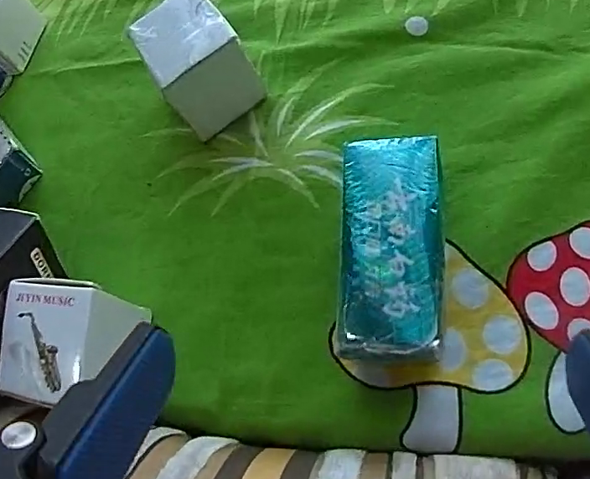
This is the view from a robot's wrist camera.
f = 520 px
Operator: How far is the small white cube box located at (195,69) from where the picture was taken?
Robot: Approximately 6.8 in.
Operator: How far is the spot at (132,445) from where the picture was taken?
Robot: Approximately 3.7 in.
Operator: How far is the teal wrapped box located at (393,249) from where the picture was taken?
Robot: Approximately 5.9 in.
Operator: How far is the white saxophone box located at (53,346) from where the picture was taken?
Robot: Approximately 6.0 in.
